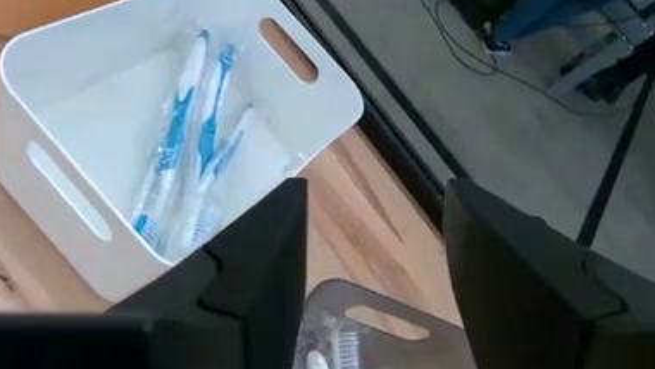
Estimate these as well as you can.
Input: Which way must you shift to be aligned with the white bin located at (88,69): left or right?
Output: Left.
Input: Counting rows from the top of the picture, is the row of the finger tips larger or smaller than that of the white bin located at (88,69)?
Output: The row number is larger for the finger tips.
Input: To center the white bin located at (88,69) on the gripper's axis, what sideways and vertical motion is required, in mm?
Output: Shift 151 millimetres to the left and 41 millimetres down.
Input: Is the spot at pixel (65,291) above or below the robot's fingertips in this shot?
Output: The spot at pixel (65,291) appears below the robot's fingertips in the shot.
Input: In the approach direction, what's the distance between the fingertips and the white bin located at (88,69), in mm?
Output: I'd say 223 millimetres.
